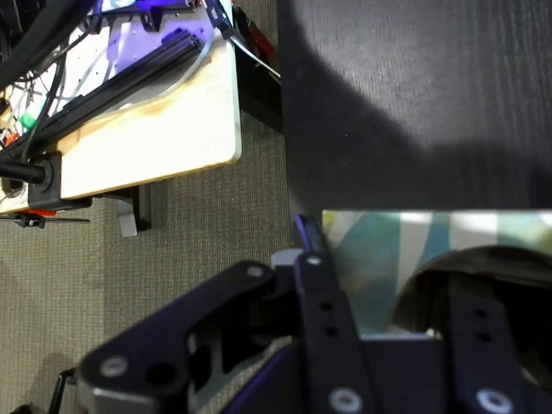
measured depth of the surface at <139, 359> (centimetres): 8.9
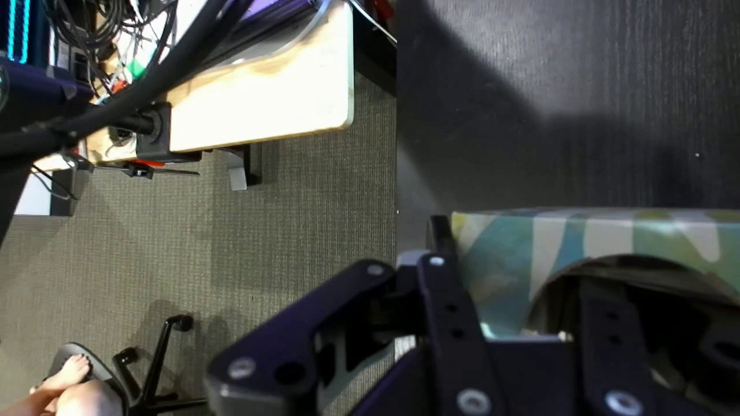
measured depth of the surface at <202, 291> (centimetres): 172.6
